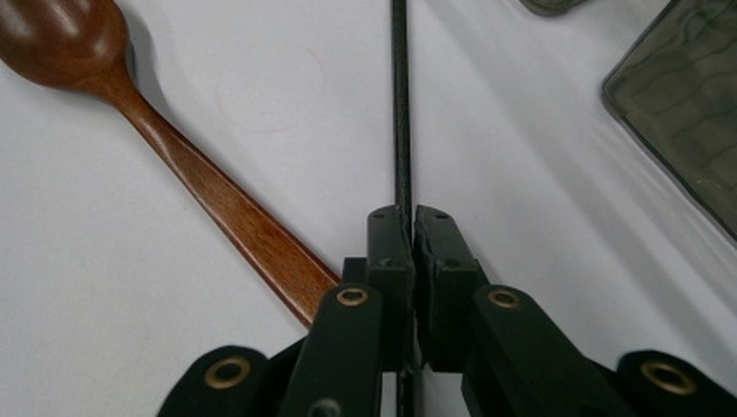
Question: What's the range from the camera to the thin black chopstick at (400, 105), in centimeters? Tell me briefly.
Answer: The distance from the camera to the thin black chopstick at (400, 105) is 13 cm.

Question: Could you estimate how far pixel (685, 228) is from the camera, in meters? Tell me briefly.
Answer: In camera coordinates, pixel (685, 228) has a depth of 0.11 m.

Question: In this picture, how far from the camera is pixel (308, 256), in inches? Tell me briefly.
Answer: In this image, the depth of pixel (308, 256) is roughly 4 in.

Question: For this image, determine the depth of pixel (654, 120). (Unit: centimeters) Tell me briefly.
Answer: Along the camera's viewing axis, pixel (654, 120) is 11 cm out.

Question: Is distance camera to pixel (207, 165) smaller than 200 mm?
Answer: yes

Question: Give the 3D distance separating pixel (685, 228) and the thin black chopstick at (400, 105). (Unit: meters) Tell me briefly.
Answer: The straight-line distance between pixel (685, 228) and the thin black chopstick at (400, 105) is 0.09 m.

